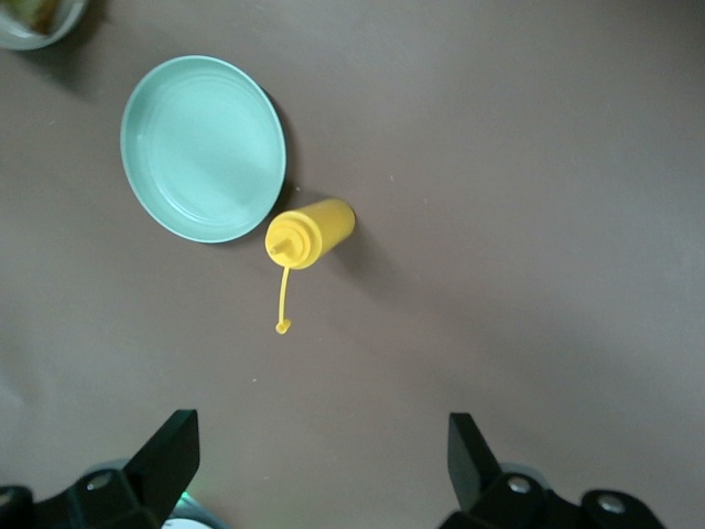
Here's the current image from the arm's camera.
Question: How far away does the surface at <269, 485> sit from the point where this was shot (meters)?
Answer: It's about 0.595m away.

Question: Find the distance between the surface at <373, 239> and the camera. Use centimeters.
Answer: It's roughly 47.3cm from the lens.

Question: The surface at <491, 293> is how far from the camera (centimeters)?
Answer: Around 45.9cm.

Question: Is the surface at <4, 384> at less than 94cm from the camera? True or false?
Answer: true

